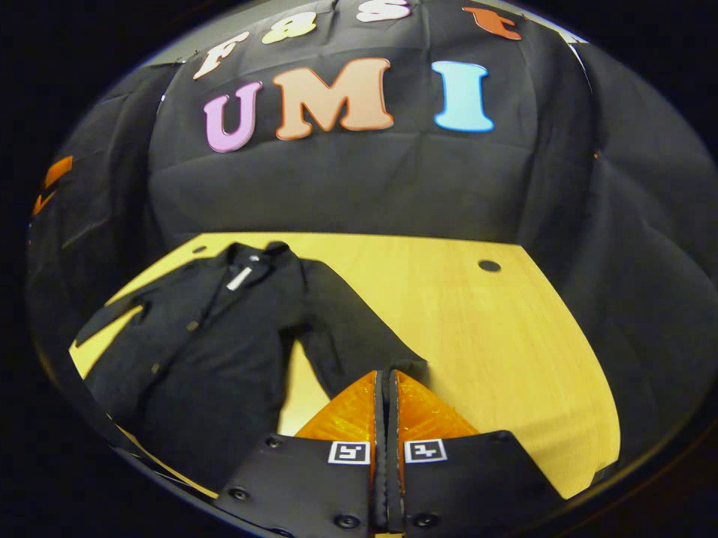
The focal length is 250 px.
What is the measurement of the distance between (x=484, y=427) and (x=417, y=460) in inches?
8.77

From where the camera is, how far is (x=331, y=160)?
26.49 inches

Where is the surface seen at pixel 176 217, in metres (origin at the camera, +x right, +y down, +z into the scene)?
(-0.886, -0.306, 0.922)

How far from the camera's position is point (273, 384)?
0.268 m

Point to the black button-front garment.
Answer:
(204, 350)

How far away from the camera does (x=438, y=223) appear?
689 mm

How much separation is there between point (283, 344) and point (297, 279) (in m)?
0.176

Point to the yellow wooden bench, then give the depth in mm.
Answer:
[473, 336], 321 mm

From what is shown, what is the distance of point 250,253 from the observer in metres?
0.605

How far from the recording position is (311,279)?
0.487 metres

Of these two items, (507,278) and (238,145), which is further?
(238,145)

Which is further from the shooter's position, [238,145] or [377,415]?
[238,145]

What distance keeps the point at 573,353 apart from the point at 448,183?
0.568 metres

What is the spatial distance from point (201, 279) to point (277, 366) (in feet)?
1.170

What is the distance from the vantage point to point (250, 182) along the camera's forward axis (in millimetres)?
764

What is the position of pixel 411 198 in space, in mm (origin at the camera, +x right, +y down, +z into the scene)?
(148, -235, 675)

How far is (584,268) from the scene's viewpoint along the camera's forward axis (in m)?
0.574

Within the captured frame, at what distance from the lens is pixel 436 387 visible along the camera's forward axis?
250 mm

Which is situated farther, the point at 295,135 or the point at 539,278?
the point at 295,135
